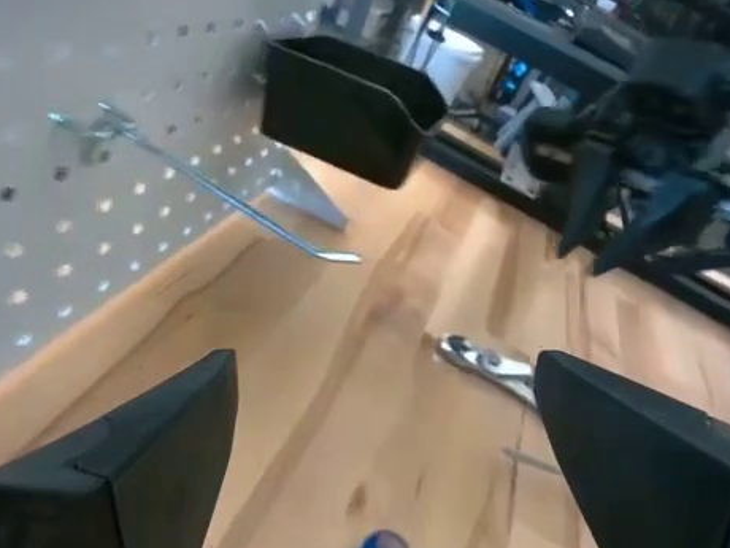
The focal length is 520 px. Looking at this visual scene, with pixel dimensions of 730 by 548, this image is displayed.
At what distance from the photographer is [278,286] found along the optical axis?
359 millimetres

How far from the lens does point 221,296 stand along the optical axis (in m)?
0.33

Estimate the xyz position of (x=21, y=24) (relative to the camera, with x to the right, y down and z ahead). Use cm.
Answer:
(-10.9, -7.9, 15.9)

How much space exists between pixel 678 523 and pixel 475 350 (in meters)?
0.32

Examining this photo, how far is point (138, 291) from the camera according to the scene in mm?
303

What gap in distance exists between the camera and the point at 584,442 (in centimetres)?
8.9

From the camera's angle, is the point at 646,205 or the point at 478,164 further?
the point at 478,164

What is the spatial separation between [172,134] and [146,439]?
0.769 ft

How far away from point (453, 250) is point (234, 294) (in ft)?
0.79

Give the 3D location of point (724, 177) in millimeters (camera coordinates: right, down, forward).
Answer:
(219, -59, 321)

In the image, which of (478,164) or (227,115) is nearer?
(227,115)

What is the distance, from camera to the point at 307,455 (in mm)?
267

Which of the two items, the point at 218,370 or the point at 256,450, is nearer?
the point at 218,370

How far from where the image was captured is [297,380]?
0.30 m

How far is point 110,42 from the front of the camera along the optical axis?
0.20 meters

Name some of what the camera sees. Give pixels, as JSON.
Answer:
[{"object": "wire hook", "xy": [215, 189]}]

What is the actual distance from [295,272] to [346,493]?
170 mm

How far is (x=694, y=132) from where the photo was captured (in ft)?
1.07
